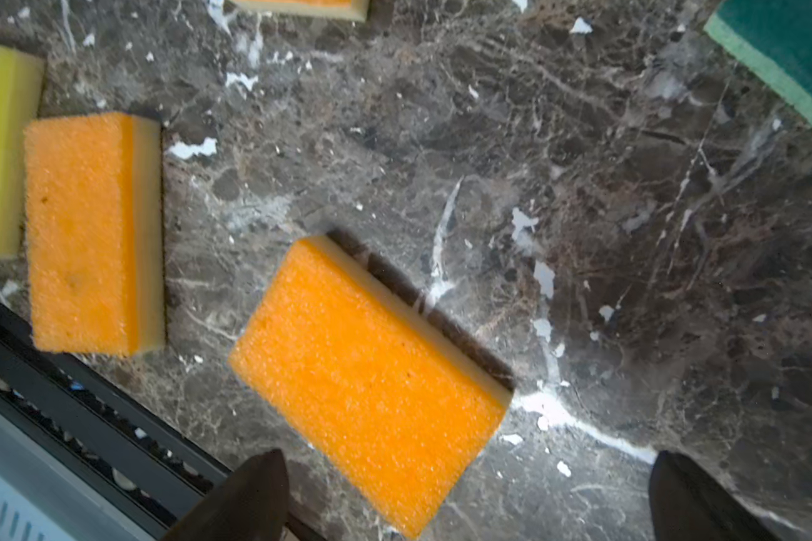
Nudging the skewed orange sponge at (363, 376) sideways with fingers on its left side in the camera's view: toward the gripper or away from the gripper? Toward the gripper.
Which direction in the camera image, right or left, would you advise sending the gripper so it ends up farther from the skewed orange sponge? Right.
